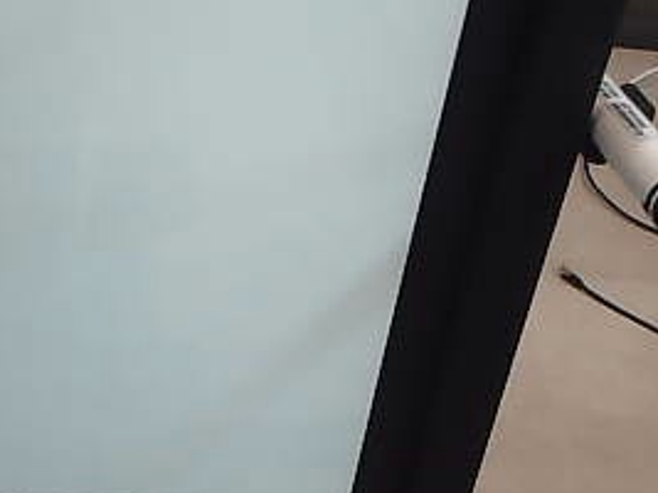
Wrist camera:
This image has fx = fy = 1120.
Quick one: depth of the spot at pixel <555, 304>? Maybe 177.5 centimeters.
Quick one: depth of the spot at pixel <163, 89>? Maybe 30.1 centimeters.
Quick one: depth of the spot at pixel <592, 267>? Maybe 188.2 centimeters.
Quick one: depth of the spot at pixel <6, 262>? Maybe 32.7 centimeters.
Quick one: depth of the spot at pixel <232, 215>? Maybe 32.7 centimeters.
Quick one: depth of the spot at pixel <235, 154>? Maybe 31.5 centimeters.
